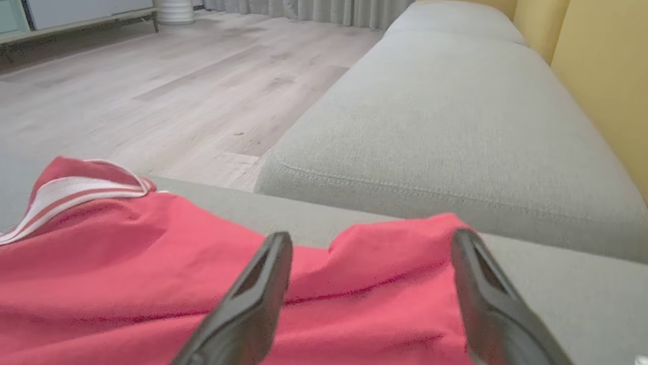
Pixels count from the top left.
Estimate how far pixel (617, 168) lies from pixel (389, 134) in the physical scene. (in millimetres)

roughly 342 mm

How far off is pixel (622, 304) from whoever took this picture, in millimetres?

roughly 274 mm

Can you tell me which is farther away, pixel (389, 134) or pixel (545, 67)?

pixel (545, 67)

Determine whether pixel (617, 168) is positioned at a distance of less than 300 mm from the camera. (yes/no)

no

For this photo, is pixel (17, 14) or pixel (419, 66) closer to the camera?

pixel (419, 66)

How far away from the viewer does pixel (381, 224) sit, in millimetres?

roughly 295 mm

